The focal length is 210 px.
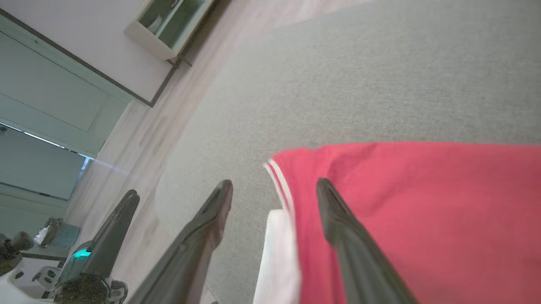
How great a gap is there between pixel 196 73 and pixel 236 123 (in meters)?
1.637

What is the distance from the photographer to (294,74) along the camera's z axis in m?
0.316

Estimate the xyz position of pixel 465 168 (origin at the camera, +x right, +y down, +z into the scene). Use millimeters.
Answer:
(122, 0, 127)

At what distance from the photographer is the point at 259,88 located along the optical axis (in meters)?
0.364

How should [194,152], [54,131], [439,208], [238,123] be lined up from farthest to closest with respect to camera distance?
[54,131]
[194,152]
[238,123]
[439,208]

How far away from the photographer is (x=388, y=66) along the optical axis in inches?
8.72

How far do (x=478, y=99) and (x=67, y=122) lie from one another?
10.180ft

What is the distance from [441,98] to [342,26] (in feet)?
0.662

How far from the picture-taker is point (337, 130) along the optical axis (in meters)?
0.227

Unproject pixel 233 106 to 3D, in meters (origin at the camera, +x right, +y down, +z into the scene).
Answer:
(-0.070, -0.119, 0.395)

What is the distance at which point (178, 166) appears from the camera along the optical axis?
45.2 cm

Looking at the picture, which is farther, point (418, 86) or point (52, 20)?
point (52, 20)

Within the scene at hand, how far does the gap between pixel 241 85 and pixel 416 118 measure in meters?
0.320

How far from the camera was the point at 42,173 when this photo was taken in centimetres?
217.3

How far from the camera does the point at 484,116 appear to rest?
151 millimetres

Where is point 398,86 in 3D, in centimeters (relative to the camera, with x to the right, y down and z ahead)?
(12.7, -8.2, 20.4)

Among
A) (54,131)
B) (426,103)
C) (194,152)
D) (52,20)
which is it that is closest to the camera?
(426,103)

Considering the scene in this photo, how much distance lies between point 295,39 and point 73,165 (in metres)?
3.069

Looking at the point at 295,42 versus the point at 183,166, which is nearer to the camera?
the point at 295,42

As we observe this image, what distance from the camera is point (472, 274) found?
0.106 metres

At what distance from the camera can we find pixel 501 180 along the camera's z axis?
0.116m

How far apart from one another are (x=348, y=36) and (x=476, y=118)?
0.203 metres

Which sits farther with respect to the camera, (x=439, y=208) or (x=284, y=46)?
(x=284, y=46)
